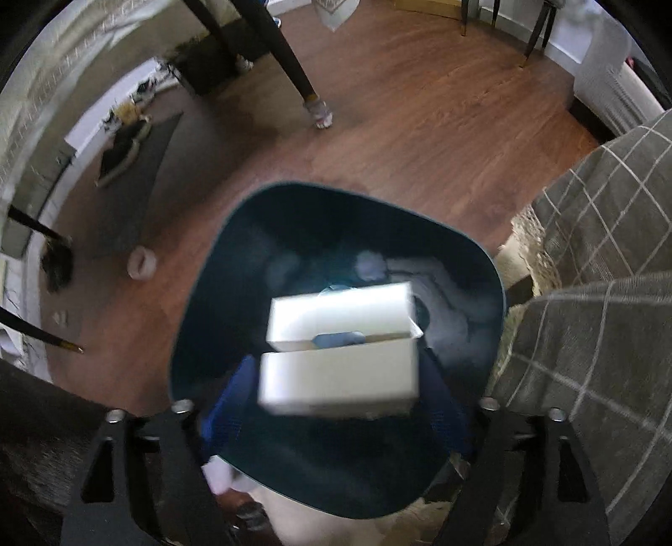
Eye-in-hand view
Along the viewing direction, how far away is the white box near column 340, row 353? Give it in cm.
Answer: 9.8 cm
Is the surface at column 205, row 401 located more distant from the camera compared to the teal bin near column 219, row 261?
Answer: no
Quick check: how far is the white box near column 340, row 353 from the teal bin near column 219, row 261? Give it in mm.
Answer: 148 mm
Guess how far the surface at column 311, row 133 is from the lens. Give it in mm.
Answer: 549 mm
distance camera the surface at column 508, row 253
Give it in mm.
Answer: 424 mm
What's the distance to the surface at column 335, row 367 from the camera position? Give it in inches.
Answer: 3.8 in
